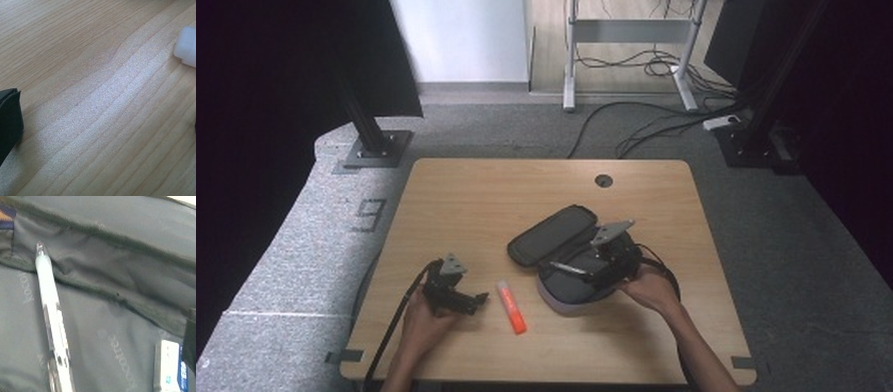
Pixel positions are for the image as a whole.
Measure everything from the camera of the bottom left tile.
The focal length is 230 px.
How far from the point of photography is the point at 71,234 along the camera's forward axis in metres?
0.174

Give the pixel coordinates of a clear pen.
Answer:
(54, 338)

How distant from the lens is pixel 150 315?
0.594 ft

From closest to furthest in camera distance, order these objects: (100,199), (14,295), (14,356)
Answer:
1. (14,356)
2. (14,295)
3. (100,199)

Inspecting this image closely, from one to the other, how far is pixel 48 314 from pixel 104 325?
44mm

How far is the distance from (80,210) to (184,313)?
0.111 metres

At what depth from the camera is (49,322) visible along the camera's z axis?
0.479 ft

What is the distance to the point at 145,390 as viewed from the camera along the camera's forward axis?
0.505ft

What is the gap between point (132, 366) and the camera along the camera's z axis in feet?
0.523

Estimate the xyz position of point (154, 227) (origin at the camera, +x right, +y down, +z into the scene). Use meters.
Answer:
(0.042, -0.050, 0.186)

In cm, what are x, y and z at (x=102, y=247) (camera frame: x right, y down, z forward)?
(0.3, -3.4, 17.4)

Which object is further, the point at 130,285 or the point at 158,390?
the point at 130,285

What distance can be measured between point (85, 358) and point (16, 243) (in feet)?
0.340

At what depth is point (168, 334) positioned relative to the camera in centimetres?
17.9

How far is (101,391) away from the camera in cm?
14.6

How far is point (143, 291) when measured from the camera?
0.184 m

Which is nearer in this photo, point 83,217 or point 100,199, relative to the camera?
point 83,217

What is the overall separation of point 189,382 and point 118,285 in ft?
0.270

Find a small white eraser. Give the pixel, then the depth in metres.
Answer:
(170, 376), 0.153 metres
